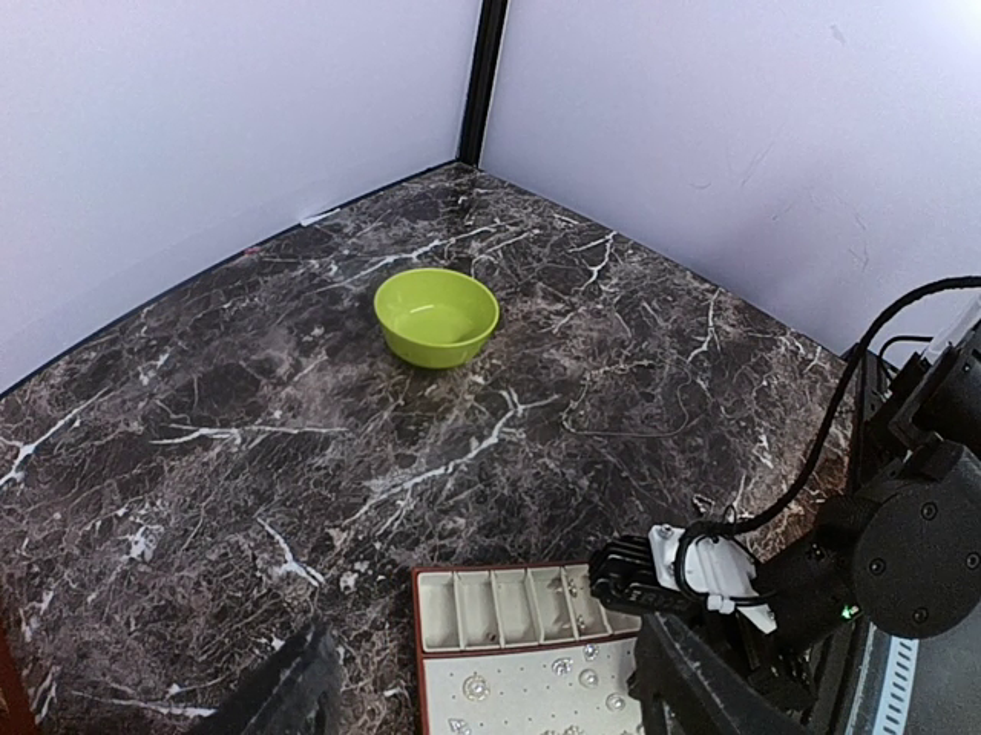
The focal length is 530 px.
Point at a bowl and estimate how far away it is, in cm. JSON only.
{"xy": [437, 314], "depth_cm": 51.9}
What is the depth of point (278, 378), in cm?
45.0
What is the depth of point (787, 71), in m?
0.532
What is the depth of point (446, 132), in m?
0.836
